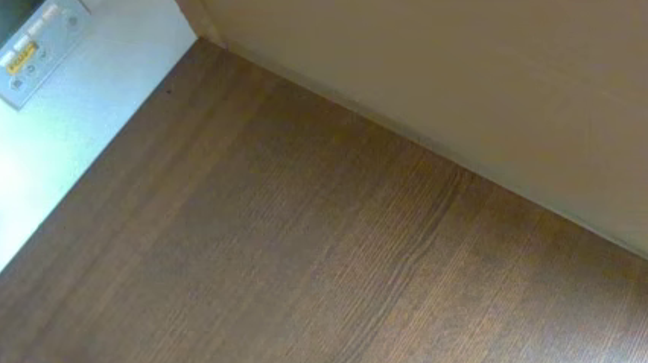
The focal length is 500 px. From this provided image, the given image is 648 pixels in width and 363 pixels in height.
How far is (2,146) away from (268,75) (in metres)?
0.314

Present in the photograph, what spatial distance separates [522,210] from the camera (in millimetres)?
524

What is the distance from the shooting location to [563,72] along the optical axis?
14.33 inches

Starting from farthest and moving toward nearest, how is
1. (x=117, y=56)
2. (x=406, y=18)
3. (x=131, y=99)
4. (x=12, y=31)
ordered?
(x=131, y=99) > (x=117, y=56) > (x=12, y=31) > (x=406, y=18)

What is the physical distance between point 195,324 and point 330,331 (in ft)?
0.489

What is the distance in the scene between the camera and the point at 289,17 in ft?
1.750

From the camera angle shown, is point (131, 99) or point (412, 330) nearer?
point (412, 330)

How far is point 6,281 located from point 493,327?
56.2cm

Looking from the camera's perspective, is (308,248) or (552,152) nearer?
(552,152)

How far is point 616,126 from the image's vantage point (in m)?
0.373

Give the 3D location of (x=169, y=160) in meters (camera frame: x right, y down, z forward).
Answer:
(-0.193, -0.026, 0.624)

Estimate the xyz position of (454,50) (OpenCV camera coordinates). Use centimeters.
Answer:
(10.8, -10.8, 41.6)

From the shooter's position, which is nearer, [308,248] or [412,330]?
[412,330]

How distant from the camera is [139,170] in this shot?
0.625 m

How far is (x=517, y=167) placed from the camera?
0.495m

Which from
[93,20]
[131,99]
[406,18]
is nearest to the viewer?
[406,18]

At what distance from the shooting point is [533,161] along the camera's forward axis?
47.2 cm

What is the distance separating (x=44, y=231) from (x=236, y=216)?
248 millimetres

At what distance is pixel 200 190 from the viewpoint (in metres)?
0.598

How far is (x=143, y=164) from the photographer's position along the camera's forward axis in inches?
24.71

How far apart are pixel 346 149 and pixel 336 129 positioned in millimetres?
30

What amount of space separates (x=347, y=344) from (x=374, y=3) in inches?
12.76

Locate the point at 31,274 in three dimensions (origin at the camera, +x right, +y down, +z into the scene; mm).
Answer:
(-351, 112, 587)
